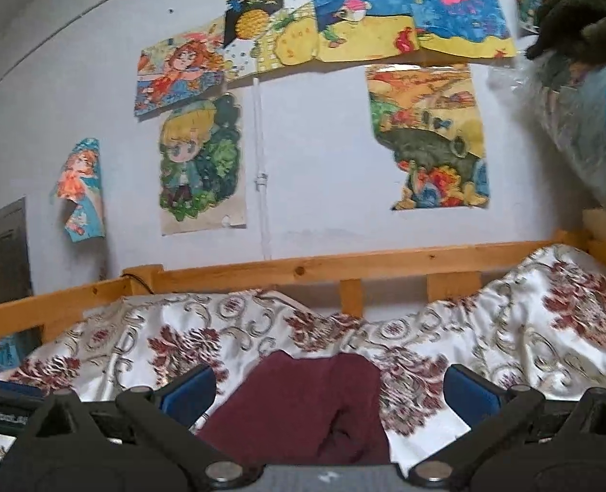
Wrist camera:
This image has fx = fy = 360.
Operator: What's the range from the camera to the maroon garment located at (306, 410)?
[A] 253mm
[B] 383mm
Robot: [B] 383mm
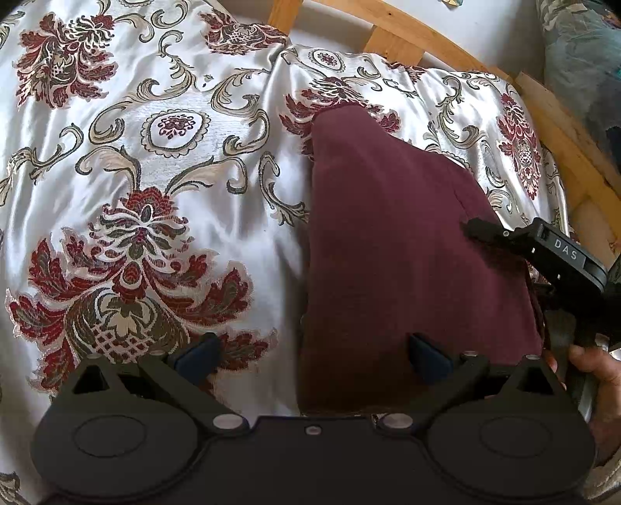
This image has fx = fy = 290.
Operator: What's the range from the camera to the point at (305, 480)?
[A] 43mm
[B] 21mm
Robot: [A] 43mm
